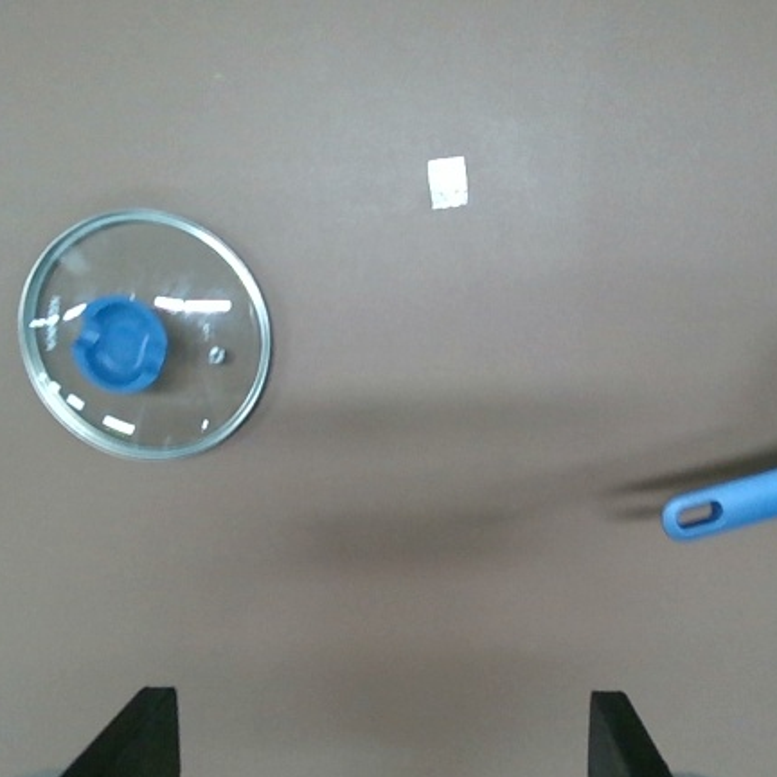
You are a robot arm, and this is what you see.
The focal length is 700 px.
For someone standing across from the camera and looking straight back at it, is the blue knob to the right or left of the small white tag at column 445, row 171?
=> Right.
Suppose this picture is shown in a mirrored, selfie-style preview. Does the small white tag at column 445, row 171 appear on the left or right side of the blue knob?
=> Left.
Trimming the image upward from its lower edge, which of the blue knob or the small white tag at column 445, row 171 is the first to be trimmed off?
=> The blue knob.
